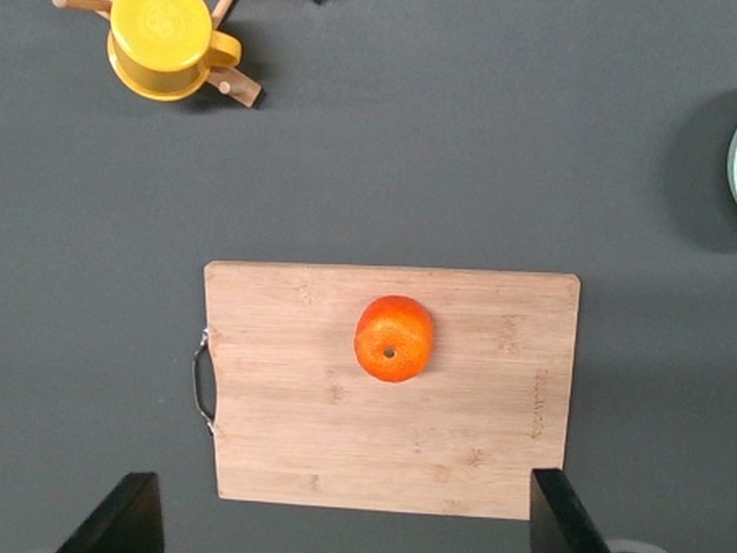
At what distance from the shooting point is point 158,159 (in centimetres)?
56.3

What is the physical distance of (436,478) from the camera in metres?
0.595

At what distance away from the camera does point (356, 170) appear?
21.48 inches

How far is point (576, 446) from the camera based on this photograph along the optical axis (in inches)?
22.95

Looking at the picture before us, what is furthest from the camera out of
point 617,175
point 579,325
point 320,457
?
point 320,457

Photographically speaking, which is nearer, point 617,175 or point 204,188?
point 617,175

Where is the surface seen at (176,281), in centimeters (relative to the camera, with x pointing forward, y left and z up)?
(58.9, 17.7, -0.4)

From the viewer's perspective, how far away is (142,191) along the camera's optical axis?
572mm

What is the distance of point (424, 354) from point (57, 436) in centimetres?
39.4

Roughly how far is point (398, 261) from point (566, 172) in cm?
16.2

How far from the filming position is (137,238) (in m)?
0.584

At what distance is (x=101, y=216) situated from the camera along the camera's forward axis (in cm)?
58.2

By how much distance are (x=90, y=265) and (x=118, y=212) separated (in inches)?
2.31

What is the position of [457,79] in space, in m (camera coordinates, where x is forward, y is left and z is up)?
(0.518, -0.073, 0.163)

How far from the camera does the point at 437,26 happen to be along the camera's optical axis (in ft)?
1.671

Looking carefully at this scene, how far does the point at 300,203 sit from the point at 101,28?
8.81 inches

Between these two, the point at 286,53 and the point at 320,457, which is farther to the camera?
the point at 320,457

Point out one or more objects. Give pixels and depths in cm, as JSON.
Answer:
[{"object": "yellow cup", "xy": [162, 35], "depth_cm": 43.6}, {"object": "wooden cutting board", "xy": [392, 446], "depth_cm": 59.2}, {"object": "orange", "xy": [395, 338], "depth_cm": 50.6}]
